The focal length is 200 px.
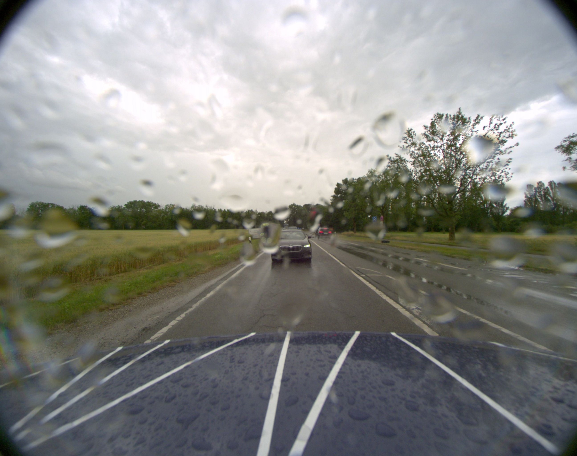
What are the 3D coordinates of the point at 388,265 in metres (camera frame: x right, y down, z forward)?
(4.17, 1.50, 8.59)

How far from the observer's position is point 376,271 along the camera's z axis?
7558 millimetres

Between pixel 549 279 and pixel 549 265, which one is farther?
pixel 549 265

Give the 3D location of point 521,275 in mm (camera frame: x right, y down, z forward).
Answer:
(8475, 1647, 7404)

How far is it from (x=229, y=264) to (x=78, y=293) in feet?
16.0

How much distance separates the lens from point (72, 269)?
21.8ft

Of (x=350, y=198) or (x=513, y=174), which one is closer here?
(x=513, y=174)

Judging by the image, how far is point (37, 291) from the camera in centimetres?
576

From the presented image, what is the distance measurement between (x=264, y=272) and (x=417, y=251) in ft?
43.8

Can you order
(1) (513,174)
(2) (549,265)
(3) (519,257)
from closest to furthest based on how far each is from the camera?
(2) (549,265), (3) (519,257), (1) (513,174)

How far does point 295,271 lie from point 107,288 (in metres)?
6.18

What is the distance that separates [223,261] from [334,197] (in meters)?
44.6

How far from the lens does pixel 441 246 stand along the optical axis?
18.7m

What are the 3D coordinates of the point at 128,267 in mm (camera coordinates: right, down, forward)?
(-7257, 1671, 9122)

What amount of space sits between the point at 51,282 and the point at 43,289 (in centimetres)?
40

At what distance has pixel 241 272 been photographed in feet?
25.8

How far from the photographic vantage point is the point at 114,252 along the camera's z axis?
9.50 metres

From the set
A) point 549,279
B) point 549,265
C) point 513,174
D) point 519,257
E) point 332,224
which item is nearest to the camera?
point 549,279

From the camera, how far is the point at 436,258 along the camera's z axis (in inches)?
452

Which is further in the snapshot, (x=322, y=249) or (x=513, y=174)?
(x=513, y=174)

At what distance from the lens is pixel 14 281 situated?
210 inches

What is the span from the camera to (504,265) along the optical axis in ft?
31.7

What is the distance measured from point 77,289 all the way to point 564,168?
21.3 metres
